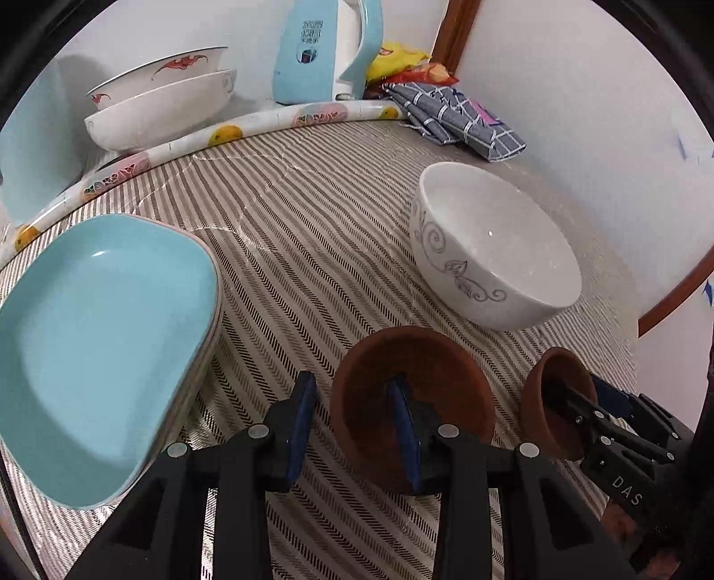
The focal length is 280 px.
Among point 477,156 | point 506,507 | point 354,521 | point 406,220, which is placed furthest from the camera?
point 477,156

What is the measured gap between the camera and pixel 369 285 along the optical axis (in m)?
0.16

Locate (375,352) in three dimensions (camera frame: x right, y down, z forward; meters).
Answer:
(0.010, 0.018, 0.113)

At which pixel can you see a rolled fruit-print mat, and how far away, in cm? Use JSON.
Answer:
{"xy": [232, 134], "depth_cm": 22.2}

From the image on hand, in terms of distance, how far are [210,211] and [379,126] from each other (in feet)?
0.91

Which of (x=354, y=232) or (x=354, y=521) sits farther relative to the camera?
(x=354, y=232)

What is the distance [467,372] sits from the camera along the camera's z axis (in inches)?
4.51

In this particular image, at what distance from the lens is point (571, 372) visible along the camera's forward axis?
5.21 inches

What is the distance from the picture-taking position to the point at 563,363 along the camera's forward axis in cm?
13.3

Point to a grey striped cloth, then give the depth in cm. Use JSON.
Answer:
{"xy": [321, 214], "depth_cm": 18.9}

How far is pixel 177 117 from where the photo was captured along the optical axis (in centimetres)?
17.3

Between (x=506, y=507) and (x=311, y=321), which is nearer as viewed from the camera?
(x=506, y=507)

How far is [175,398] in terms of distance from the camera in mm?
75

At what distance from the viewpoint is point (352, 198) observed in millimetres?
208

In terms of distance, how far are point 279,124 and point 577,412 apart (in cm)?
37.3

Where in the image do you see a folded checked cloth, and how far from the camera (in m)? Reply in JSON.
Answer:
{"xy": [455, 121], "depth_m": 0.294}

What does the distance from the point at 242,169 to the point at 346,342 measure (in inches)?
7.22

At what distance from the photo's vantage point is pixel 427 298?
168 mm

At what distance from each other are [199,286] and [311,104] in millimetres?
284

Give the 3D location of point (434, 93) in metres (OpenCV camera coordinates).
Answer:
(0.134, -0.353, 0.331)
